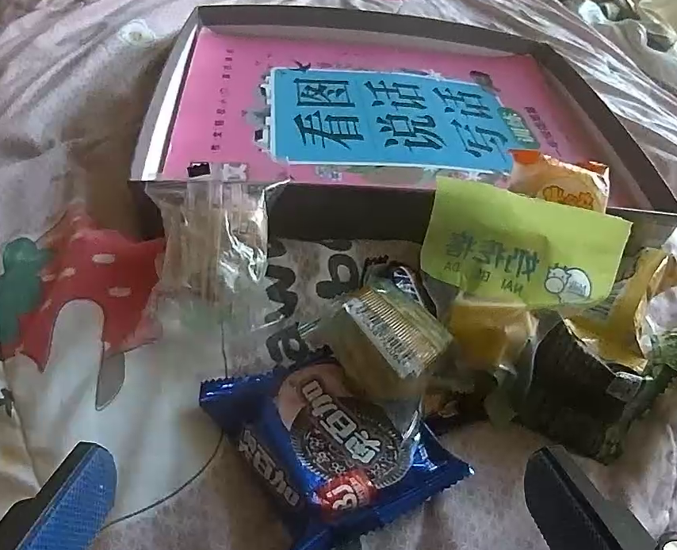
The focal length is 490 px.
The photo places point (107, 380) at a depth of 16.3 cm.
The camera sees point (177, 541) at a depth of 13.7 cm.
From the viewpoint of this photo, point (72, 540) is 7.6 cm away.
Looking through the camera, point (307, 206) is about 20.8 cm away.
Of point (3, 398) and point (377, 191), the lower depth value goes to point (3, 398).
